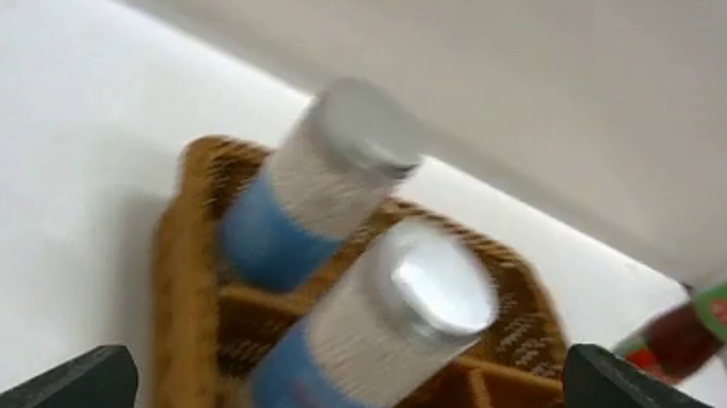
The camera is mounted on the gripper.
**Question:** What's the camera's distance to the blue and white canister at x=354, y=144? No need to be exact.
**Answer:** I'd say 334 millimeters.

